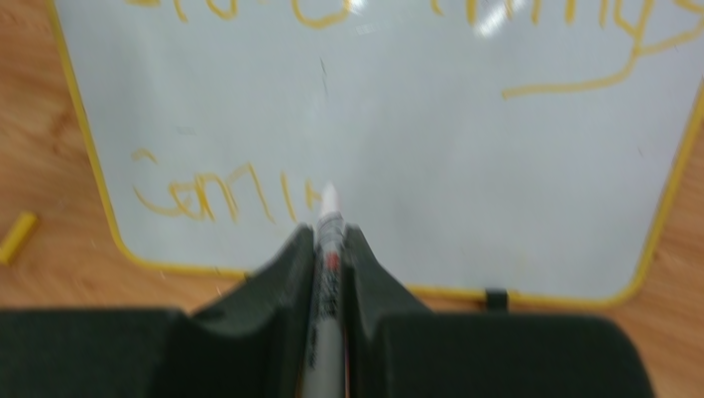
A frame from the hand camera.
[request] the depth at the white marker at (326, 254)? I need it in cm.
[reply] 12.8 cm.
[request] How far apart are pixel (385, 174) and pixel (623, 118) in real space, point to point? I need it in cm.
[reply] 12.6 cm.
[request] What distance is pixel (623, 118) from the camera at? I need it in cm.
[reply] 21.4 cm.
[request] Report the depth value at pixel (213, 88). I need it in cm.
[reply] 23.8 cm.
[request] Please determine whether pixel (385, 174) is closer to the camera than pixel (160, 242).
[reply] Yes.
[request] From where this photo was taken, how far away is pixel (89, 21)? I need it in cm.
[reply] 22.9 cm.
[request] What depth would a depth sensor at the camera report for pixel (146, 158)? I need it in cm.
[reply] 26.6 cm.
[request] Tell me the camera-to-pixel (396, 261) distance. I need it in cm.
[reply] 27.5 cm.
